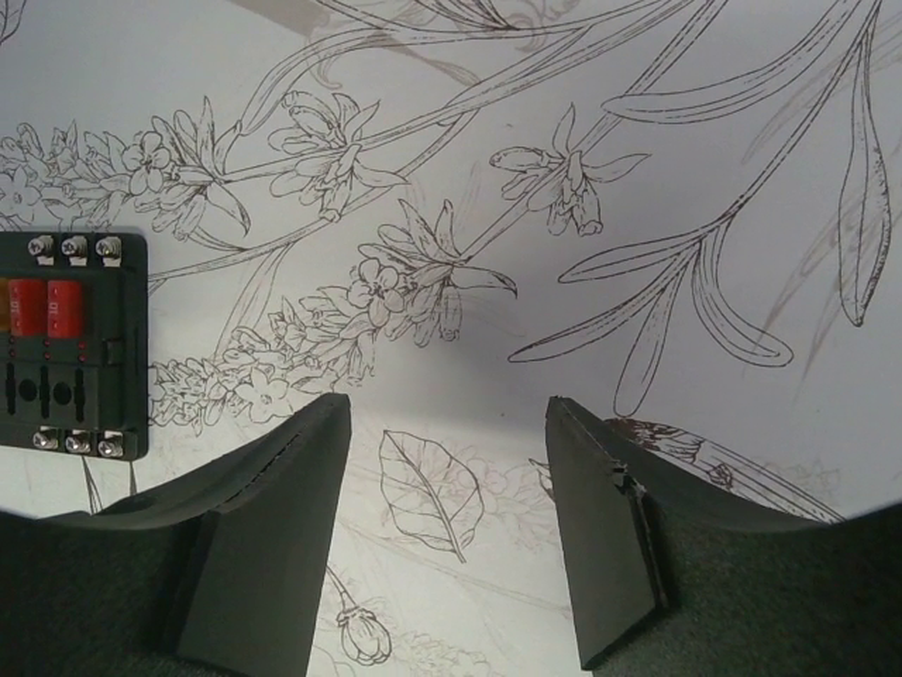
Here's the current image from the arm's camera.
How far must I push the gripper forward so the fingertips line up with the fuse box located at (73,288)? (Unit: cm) 5.0
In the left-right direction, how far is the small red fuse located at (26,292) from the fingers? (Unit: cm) 13.9 to the left
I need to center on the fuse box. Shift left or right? left
